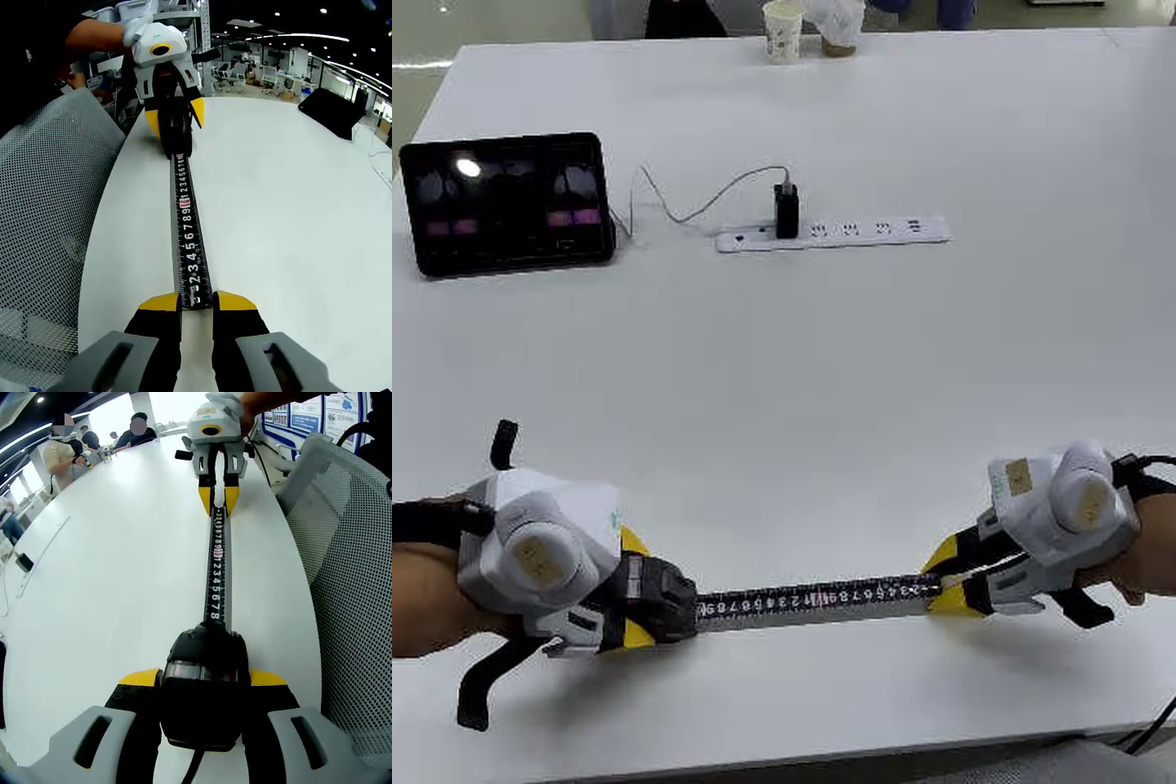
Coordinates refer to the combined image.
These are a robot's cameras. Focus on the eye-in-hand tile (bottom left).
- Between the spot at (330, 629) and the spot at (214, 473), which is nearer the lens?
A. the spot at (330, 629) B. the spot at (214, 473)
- A
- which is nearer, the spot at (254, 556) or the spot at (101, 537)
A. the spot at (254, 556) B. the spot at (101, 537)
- A
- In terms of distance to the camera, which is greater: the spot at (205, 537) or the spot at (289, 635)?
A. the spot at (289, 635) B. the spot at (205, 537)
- B
